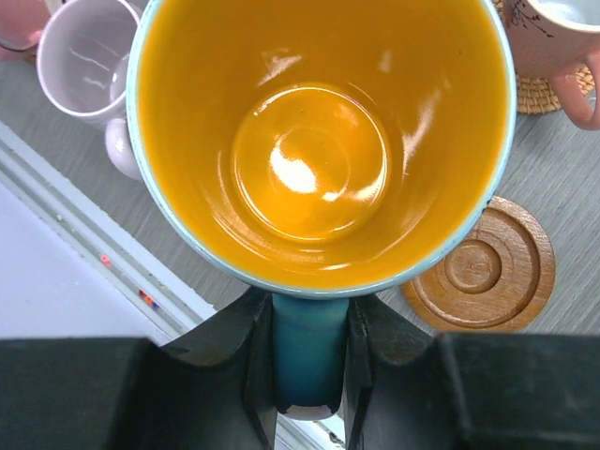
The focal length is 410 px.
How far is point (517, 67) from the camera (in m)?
0.269
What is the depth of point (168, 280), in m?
0.390
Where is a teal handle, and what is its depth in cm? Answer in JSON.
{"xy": [307, 323], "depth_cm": 10.2}
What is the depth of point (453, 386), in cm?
3.5
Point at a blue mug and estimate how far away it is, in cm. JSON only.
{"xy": [322, 119], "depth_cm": 13.7}
